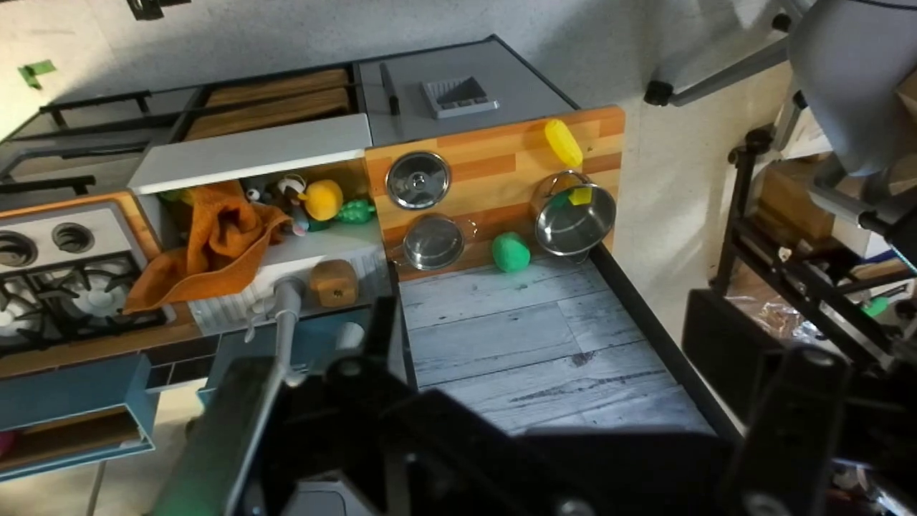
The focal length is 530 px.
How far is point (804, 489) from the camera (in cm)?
7.2
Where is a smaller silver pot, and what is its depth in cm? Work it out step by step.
Position in the image: (434, 239)
Edge pixels: (402, 242), (464, 242)
Size in pixels = 464 − 402 = 62 px
Physical size ≈ 9.8 cm
Depth = focal length × physical size / size in pixels = 530 × 9.8 / 62 = 83.8 cm
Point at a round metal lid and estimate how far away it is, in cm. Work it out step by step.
Position in the image: (418, 178)
Edge pixels: (385, 180), (450, 180)
Size in pixels = 450 − 385 = 65 px
Physical size ≈ 9.5 cm
Depth = focal length × physical size / size in pixels = 530 × 9.5 / 65 = 77.5 cm
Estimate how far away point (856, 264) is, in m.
1.45
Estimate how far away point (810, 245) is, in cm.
145.8
